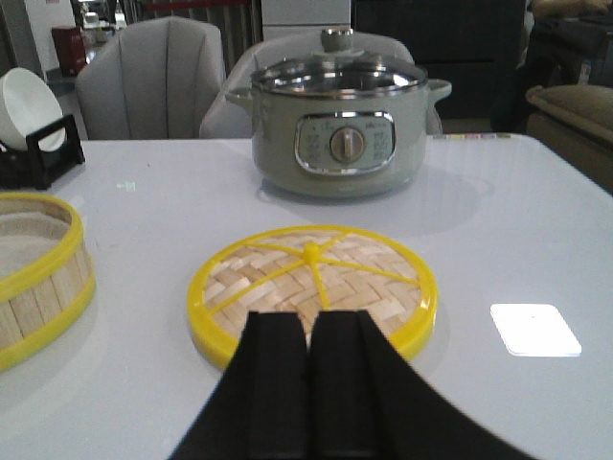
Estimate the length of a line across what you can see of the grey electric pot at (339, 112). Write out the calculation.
Physical span ≈ 26.1 cm
Opposite edges: (252, 73), (419, 165)
Span in the image = √((419 - 252)² + (165 - 73)²) = 191 px
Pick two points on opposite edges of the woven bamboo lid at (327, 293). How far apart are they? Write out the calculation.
Physical span ≈ 21.4 cm
Opposite edges: (188, 300), (435, 288)
Span in the image = √((435 - 188)² + (300 - 288)²) = 247 px
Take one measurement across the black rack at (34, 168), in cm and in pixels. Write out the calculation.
Physical span ≈ 7.7 cm
Opposite edges: (29, 134), (50, 185)
Span in the image = √((50 - 29)² + (185 - 134)²) = 55 px
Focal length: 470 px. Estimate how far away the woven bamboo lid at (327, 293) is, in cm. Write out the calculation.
Depth = focal length × physical span / span in the image = 470 × 21.4 / 247 = 40.7 cm
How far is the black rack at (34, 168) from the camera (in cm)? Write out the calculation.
Depth = focal length × physical span / span in the image = 470 × 7.7 / 55 = 65.8 cm
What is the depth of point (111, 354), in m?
0.379
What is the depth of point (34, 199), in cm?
50.2
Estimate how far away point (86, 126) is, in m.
1.512
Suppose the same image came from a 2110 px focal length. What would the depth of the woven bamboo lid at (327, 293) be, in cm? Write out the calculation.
Depth = focal length × physical span / span in the image = 2110 × 21.4 / 247 = 182.8 cm
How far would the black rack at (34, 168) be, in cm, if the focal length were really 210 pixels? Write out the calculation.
Depth = focal length × physical span / span in the image = 210 × 7.7 / 55 = 29.4 cm
